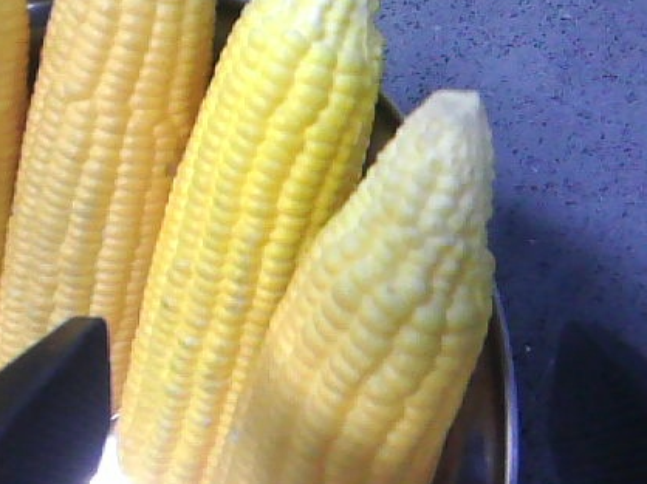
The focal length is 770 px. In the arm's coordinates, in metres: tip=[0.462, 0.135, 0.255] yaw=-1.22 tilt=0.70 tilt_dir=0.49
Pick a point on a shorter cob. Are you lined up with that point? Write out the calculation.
Shorter cob: at (356, 385)
Going straight down, the gripper lands at: (356, 397)
Gap right in the picture ≈ 0.000 m
Gap up in the picture ≈ 0.003 m
Picture right, in the arm's axes = (cos(yaw), sin(yaw)) = (cos(-1.22), sin(-1.22)) = (0.344, -0.939)
Picture up, in the arm's axes = (-sin(yaw), cos(yaw)) = (0.939, 0.344)
Move = gap right · picture right + gap up · picture up = 0.000 · (0.344, -0.939) + 0.003 · (0.939, 0.344) = (0.003, 0.001) m
New position = tip + move = (0.462, 0.135) + (0.003, 0.001) = (0.465, 0.136) m
Distance to move = √(0.003² + 0.001²) = 0.003 m
Lined up (within 0.02 m)? 0.003 < 0.02, so yes
